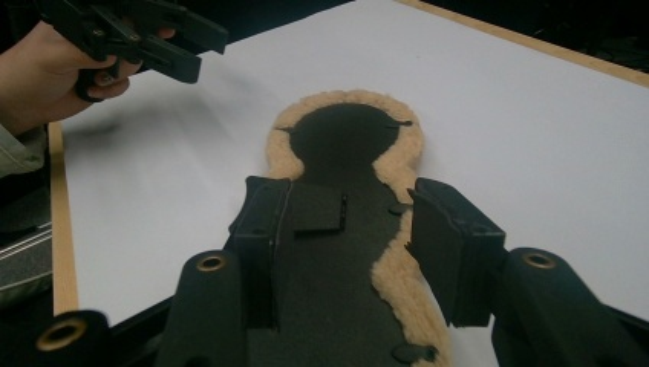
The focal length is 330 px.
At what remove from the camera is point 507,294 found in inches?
2.65

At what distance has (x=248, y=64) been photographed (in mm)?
431

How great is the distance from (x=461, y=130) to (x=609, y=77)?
184 mm

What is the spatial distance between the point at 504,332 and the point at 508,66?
0.387 m

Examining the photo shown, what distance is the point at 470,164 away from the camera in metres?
0.274

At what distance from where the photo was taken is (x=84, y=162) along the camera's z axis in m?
0.322

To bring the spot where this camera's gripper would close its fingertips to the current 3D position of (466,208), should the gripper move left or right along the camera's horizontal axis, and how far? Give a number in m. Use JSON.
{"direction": "right", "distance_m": 0.027}

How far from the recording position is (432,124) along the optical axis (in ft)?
1.032

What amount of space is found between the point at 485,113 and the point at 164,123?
1.079 feet

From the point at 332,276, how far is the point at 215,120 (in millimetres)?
238

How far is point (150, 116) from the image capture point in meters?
0.368

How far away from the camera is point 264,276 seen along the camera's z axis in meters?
0.073

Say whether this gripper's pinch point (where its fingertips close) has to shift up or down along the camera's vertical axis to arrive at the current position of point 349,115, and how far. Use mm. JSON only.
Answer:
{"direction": "up", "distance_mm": 66}

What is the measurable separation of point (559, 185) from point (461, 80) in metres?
0.162

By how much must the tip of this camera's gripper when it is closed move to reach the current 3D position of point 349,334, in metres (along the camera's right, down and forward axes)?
(0.004, 0.068, 0.051)

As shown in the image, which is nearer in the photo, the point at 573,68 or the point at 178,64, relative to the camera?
the point at 178,64

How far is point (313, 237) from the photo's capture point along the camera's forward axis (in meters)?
0.205

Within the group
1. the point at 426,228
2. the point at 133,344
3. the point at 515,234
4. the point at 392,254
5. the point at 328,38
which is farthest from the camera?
the point at 328,38

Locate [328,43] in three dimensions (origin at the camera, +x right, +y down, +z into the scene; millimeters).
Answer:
(6, -192, 455)

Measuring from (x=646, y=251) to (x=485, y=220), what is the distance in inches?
8.44

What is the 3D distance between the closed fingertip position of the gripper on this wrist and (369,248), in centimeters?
9.1

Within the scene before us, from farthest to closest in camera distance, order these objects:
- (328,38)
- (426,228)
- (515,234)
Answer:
(328,38)
(515,234)
(426,228)

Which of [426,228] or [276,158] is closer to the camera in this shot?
[426,228]

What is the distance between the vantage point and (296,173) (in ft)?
0.802

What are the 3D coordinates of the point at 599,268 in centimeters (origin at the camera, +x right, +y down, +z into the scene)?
(17.0, 5.3, 20.4)

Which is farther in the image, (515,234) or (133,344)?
(515,234)

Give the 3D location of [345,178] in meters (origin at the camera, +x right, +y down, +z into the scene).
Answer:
(0.015, -0.004, 0.239)
